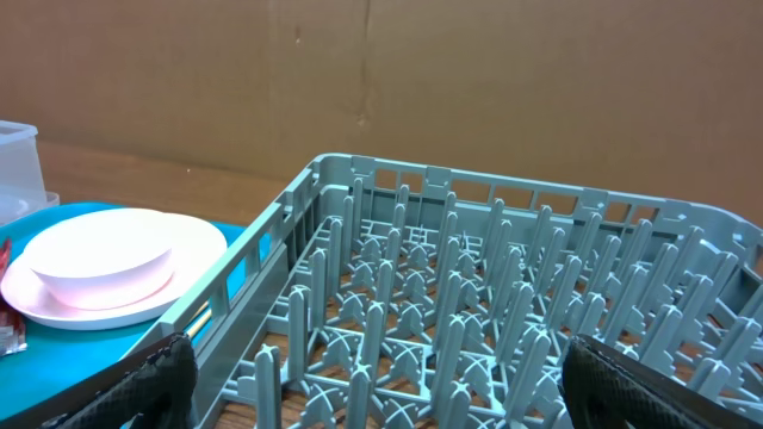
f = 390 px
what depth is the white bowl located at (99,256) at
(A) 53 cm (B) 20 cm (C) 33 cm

(C) 33 cm

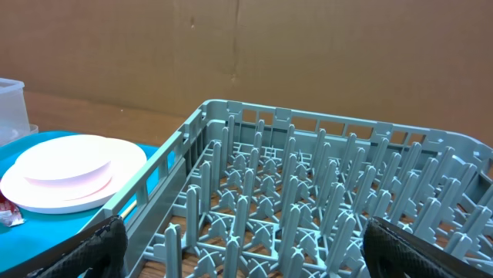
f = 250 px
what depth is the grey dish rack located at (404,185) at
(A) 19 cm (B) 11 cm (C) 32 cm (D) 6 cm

(C) 32 cm

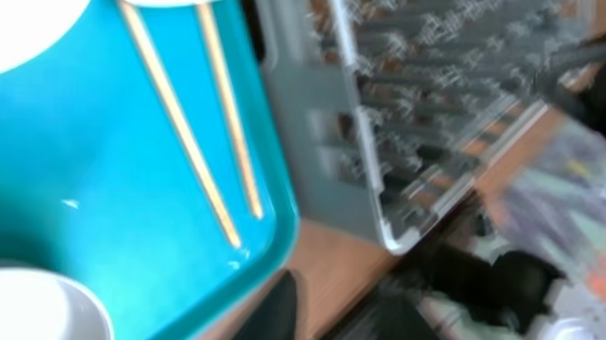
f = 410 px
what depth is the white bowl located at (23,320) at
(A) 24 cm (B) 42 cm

(A) 24 cm

